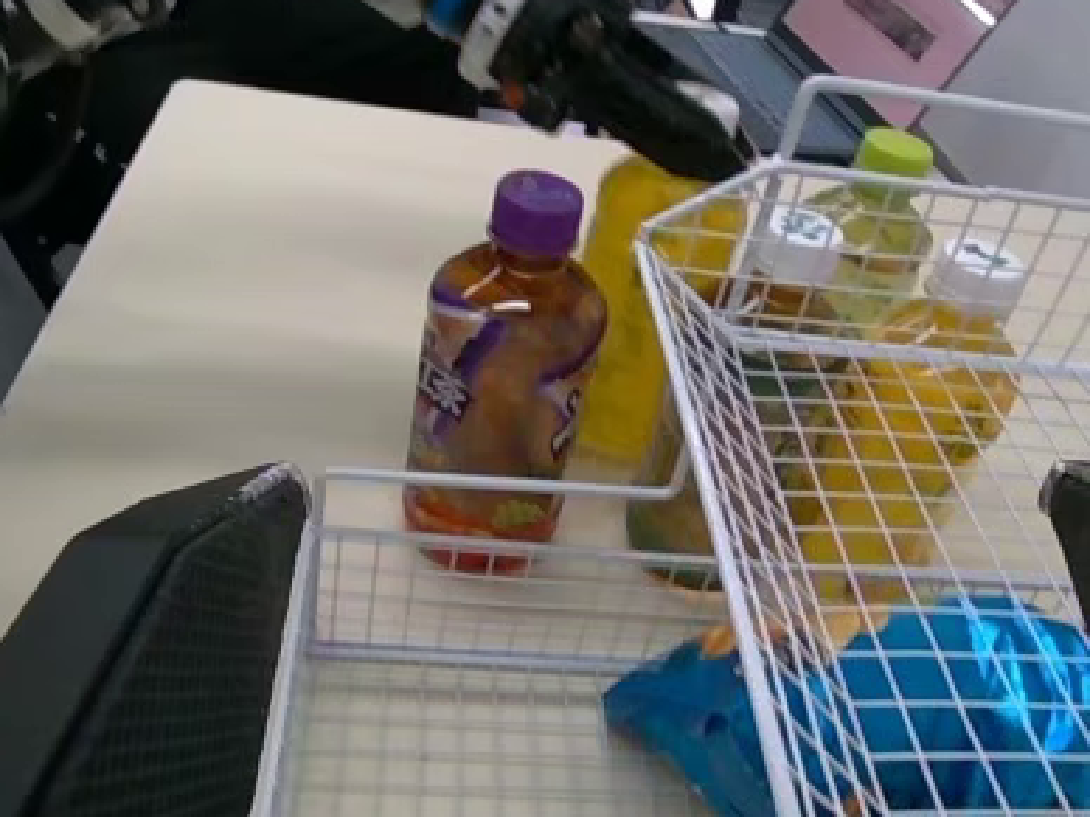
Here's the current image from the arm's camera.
Q1. To move the yellow bottle at (636, 192) onto the spot of the white cap at (979, 276) by the shortest path, which way does it go in the image, right or left?
A1. Right

Q2. Would shoving the white cap at (979, 276) rightward bring it closer to the middle of the picture?
A2. No

